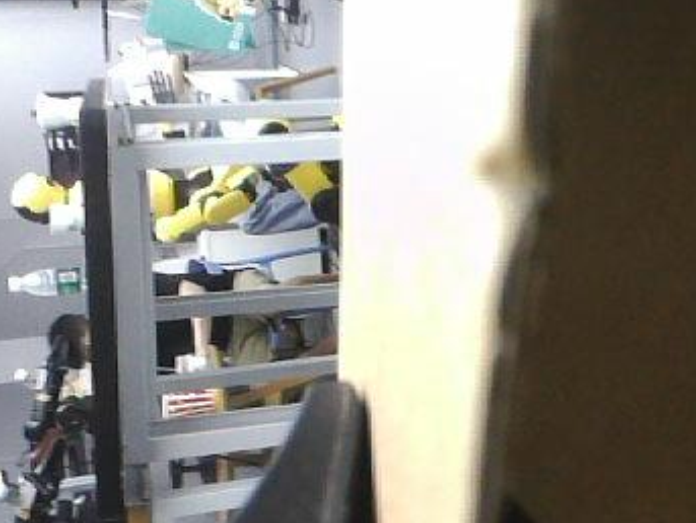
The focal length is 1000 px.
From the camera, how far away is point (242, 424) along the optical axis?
1.96 metres

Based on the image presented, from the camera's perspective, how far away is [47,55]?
18.325ft

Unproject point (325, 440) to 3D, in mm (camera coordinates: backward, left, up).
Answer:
(-100, 2, -18)

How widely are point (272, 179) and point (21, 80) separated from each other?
2.70 meters

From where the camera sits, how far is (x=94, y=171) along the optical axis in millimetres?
1781

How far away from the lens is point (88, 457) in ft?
6.83

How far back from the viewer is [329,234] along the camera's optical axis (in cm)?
374.8

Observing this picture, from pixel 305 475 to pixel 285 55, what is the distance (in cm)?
504.5

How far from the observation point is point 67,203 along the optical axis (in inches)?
121.36

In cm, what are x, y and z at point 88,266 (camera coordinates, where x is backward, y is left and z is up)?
(-182.4, 46.6, -0.8)

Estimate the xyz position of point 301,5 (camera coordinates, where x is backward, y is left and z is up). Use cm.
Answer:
(-484.1, 22.9, 125.9)

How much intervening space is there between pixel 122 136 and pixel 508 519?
181.0 centimetres

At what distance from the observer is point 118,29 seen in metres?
3.56

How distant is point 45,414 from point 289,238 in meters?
1.37

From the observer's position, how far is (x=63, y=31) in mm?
5560

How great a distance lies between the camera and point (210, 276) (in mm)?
3597
